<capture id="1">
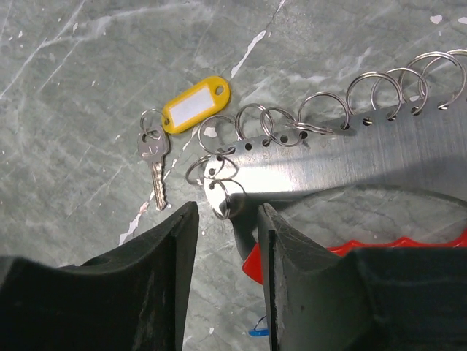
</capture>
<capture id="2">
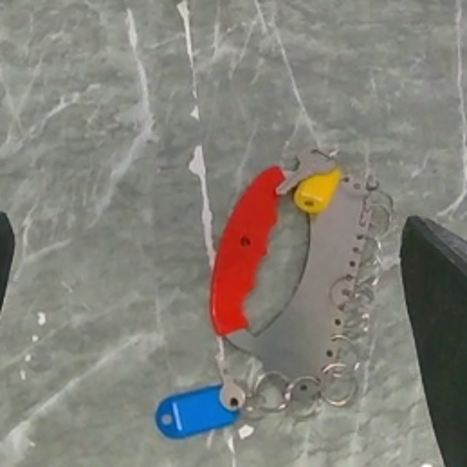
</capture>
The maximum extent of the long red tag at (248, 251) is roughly 10.9 centimeters.
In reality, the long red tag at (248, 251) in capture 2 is 2.8 centimeters wide.
